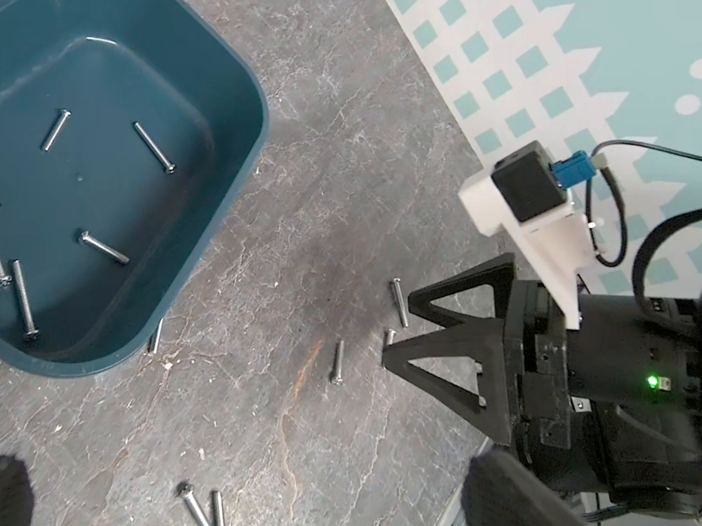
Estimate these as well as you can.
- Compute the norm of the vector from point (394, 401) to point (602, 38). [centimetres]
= 49.7
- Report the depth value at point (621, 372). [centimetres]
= 29.1
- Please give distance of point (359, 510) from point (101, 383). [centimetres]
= 20.8
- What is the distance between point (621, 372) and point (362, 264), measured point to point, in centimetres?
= 20.9
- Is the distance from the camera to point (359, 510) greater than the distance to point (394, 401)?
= nope
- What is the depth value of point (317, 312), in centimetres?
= 38.9
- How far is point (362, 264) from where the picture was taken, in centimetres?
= 44.7
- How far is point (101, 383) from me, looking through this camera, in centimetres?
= 25.0
